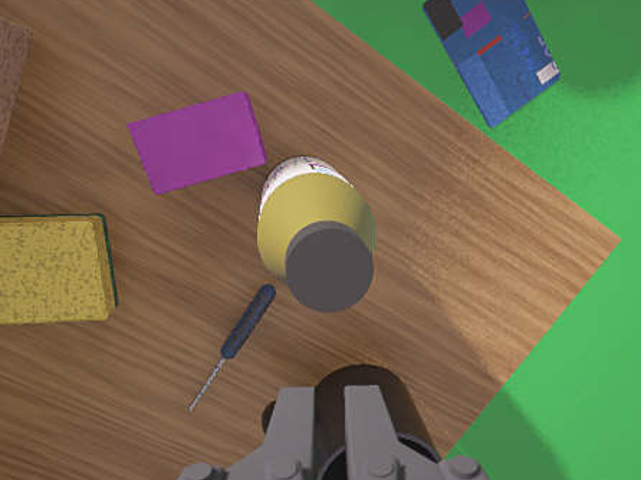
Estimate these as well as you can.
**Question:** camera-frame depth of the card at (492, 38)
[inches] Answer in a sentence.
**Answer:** It's roughly 12.1 inches from the lens.

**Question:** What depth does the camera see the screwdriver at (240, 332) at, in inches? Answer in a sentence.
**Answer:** It's roughly 12.9 inches from the lens.

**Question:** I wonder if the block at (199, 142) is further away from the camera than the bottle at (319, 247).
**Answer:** yes

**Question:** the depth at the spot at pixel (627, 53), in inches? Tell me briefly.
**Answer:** 12.5 inches, roughly.

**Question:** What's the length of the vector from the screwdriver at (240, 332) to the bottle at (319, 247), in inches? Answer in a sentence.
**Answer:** I'd say 7.2 inches.

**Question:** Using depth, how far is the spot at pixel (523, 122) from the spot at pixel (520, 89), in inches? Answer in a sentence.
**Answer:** It comes to 0.8 inches.

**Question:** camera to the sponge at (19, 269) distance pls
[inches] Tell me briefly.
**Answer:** Somewhere near 11.4 inches.

